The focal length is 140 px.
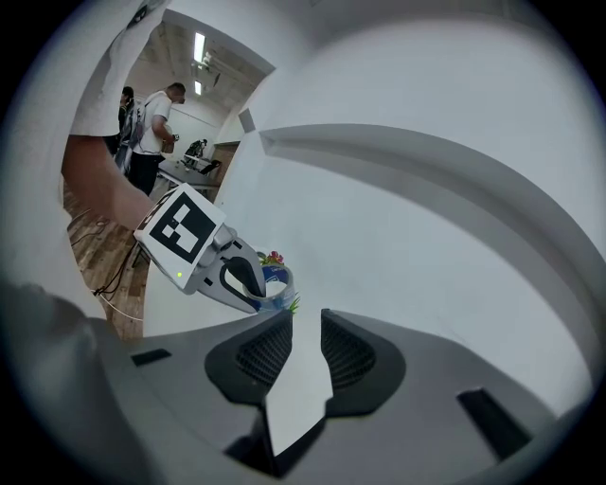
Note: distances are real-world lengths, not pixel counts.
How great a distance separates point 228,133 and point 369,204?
3420 millimetres

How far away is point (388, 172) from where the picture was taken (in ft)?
1.518

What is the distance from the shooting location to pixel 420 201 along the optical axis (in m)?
0.384

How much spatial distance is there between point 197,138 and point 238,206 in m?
5.398

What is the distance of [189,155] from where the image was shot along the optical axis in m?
3.246

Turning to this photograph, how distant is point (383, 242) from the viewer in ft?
1.499

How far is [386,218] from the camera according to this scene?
0.457 m

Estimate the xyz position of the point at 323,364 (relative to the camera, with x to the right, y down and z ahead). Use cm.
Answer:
(5.8, 38.1, 36.1)

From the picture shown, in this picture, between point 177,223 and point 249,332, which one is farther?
point 177,223

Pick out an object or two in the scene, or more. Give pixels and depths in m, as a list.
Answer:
- tape roll (277, 276): 0.282 m

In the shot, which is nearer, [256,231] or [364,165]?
[364,165]

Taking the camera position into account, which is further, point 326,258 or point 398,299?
point 326,258

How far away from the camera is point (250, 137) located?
1.019 m

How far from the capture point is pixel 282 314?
0.098 metres

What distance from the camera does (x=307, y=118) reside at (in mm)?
592

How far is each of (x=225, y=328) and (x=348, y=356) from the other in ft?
0.258

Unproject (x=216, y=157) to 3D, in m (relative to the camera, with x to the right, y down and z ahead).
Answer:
(-2.528, -2.400, 3.386)

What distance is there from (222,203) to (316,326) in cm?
122.3
